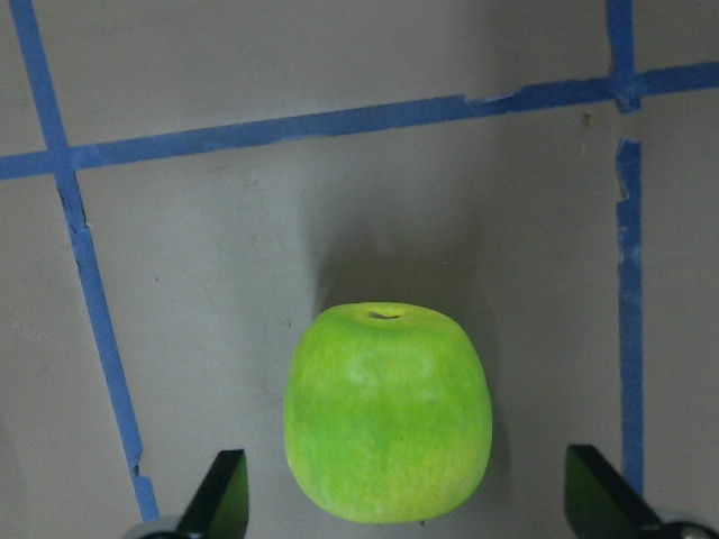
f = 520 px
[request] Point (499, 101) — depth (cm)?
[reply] 21.0 centimeters
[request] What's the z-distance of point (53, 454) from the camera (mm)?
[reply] 265 millimeters
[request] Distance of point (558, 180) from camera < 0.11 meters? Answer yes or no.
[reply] No
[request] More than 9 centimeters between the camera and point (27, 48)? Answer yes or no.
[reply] Yes
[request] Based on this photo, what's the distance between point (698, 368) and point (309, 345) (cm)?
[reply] 17.5 centimeters
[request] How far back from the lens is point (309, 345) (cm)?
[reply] 19.0 centimeters
